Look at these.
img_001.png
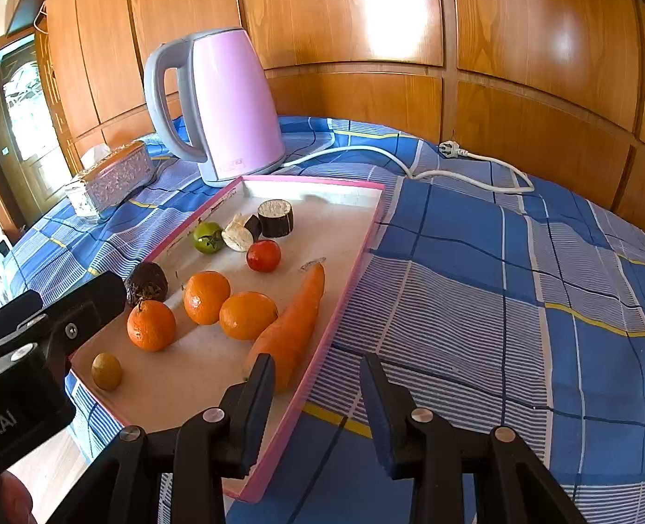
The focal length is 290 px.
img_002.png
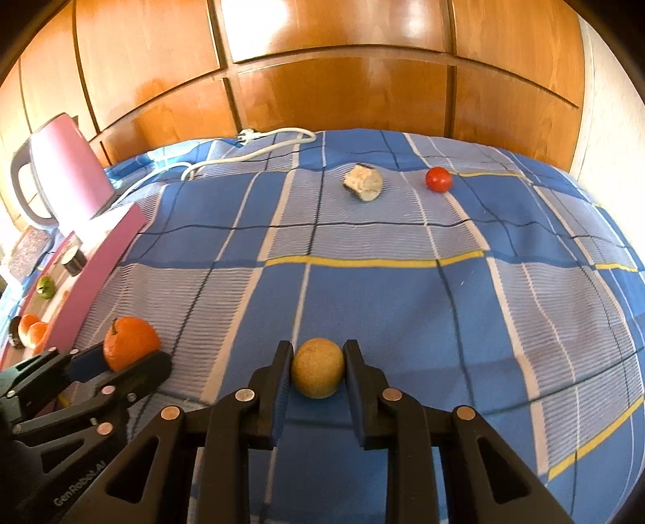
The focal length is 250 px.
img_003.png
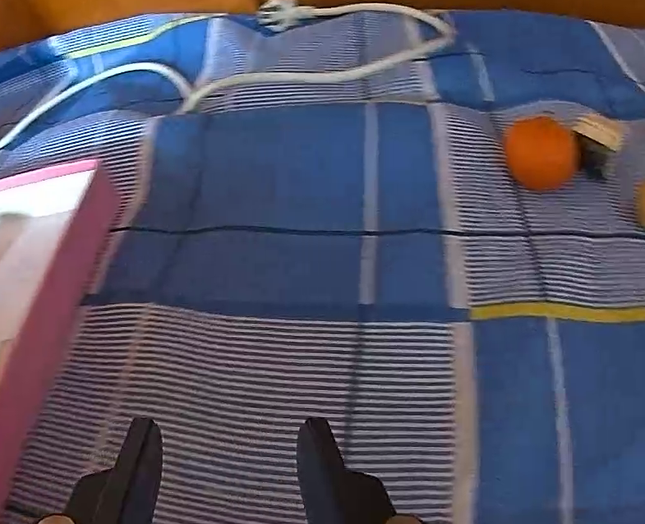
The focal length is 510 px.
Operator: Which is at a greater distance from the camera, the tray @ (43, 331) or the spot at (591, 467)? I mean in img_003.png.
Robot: the tray @ (43, 331)
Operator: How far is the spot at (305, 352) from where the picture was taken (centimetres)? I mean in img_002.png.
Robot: ~10.5 centimetres
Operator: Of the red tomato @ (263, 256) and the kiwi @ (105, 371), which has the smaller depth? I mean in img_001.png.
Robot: the kiwi
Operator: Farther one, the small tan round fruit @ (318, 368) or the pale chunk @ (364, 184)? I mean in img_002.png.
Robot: the pale chunk
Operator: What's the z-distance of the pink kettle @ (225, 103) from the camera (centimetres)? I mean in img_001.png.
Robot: ~32.3 centimetres
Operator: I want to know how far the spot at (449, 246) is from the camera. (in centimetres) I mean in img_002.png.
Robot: ~16.8 centimetres
